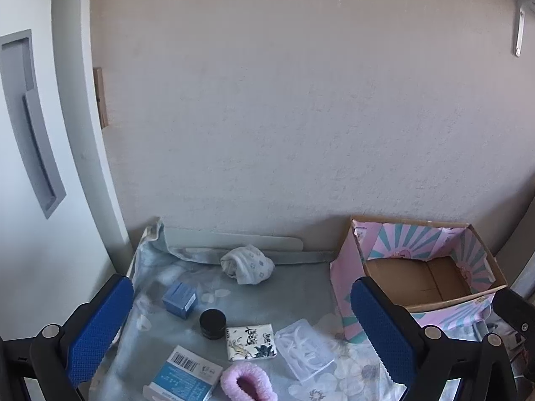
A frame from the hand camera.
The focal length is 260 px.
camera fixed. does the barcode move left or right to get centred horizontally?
right
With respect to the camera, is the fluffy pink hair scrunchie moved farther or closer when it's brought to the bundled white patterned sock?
farther
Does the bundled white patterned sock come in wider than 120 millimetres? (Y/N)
N
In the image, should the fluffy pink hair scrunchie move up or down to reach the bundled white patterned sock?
up
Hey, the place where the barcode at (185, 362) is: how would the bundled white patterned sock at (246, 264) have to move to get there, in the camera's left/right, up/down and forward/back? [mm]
75 to the left, 103 down, 116 back
